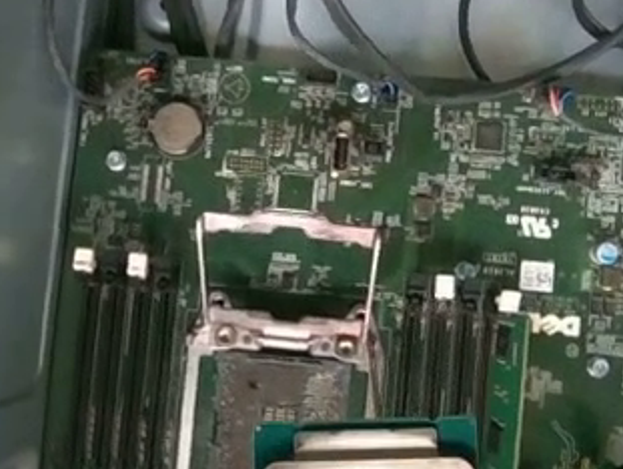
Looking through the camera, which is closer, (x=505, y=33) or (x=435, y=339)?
(x=435, y=339)

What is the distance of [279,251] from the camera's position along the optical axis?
0.312 m

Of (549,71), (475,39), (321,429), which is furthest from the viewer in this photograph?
(475,39)

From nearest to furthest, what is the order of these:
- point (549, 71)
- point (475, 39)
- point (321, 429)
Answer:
1. point (321, 429)
2. point (549, 71)
3. point (475, 39)

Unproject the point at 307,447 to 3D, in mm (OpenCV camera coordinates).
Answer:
(-1, 43, 162)

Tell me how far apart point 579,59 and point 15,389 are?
9.45 inches

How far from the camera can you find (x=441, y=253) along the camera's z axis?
0.310m

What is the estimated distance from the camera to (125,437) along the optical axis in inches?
12.16

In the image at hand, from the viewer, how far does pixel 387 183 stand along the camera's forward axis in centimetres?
31.1

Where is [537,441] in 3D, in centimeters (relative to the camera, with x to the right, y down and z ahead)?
(8.7, 7.9, 30.6)

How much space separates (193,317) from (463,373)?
106mm

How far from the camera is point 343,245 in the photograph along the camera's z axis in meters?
0.311

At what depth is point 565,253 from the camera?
30.8cm

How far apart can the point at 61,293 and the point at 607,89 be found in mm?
234

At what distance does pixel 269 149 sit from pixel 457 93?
0.076 meters

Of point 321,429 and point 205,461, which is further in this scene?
point 205,461

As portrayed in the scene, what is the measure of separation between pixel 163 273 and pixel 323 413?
0.265ft

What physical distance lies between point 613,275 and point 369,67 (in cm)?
12.6

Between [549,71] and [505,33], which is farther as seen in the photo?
[505,33]

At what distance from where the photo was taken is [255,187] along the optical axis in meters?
0.313

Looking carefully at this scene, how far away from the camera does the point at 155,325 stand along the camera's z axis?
0.310 meters

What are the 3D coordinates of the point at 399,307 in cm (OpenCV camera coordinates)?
(3.4, 2.8, 30.9)

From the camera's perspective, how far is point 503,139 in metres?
0.310
